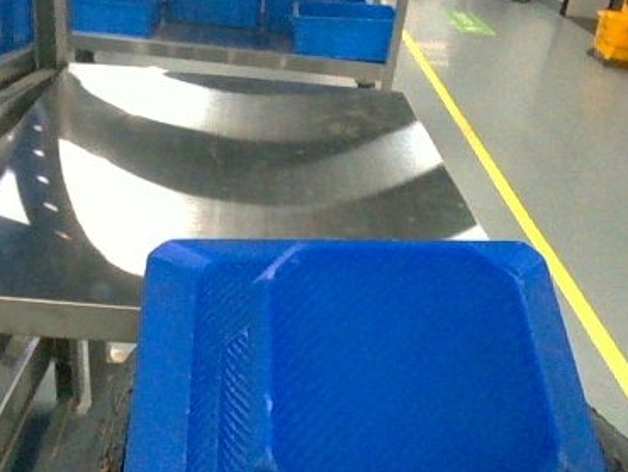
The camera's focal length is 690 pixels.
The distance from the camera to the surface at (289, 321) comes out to 69 millimeters.
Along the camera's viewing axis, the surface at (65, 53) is 1032 millimeters out.
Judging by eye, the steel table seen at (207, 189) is 757 millimeters from the camera.
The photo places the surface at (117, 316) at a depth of 550 millimeters.
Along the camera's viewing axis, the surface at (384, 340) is 70 millimeters out.
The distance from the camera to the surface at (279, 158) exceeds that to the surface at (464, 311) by 776 millimeters.
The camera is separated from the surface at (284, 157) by 856 millimeters.
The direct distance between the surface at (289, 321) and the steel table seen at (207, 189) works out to 701 millimeters.
